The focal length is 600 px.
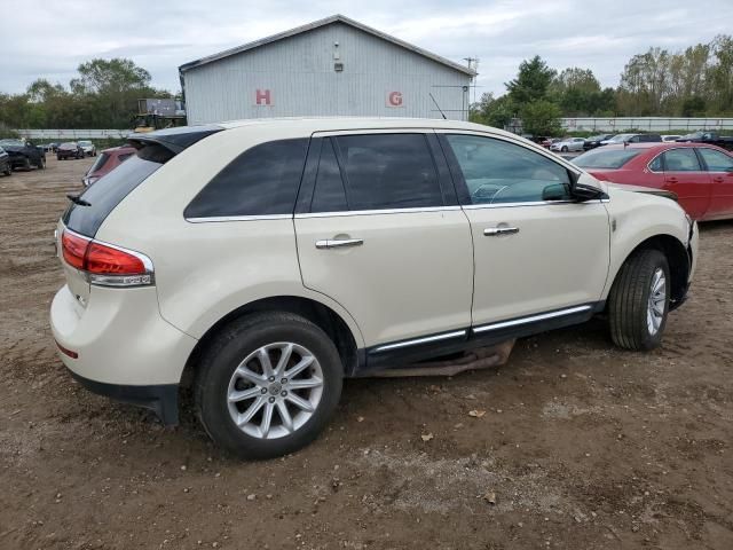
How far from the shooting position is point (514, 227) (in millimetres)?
3658

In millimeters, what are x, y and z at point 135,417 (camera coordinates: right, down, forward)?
(-1399, 864, 3645)

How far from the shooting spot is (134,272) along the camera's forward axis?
2.69 m

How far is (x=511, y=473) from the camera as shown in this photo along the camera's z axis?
3004 mm

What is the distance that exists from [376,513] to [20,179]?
26832mm

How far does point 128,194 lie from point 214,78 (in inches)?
997

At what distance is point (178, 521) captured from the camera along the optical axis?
2691 mm

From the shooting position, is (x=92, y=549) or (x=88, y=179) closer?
(x=92, y=549)

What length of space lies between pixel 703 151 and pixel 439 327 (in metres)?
7.96

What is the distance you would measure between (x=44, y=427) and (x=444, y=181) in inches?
109

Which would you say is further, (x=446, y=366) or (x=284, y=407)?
(x=446, y=366)

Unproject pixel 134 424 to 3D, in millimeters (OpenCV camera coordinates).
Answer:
(-1376, 887, 3566)

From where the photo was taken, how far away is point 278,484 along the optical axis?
9.70 ft

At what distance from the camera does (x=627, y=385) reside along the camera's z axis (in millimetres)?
3973

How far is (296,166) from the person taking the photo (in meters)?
3.15

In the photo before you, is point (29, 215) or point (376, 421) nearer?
point (376, 421)

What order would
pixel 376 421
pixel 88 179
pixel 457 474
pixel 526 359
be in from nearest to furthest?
pixel 457 474 < pixel 376 421 < pixel 526 359 < pixel 88 179

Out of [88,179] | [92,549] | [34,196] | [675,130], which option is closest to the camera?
[92,549]

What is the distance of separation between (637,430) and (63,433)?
129 inches

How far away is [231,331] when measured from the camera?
9.52ft

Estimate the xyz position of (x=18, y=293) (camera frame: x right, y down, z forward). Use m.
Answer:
(-3.81, 0.21, 6.60)

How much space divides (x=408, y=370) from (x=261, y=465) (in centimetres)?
117

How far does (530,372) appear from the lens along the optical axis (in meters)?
4.19
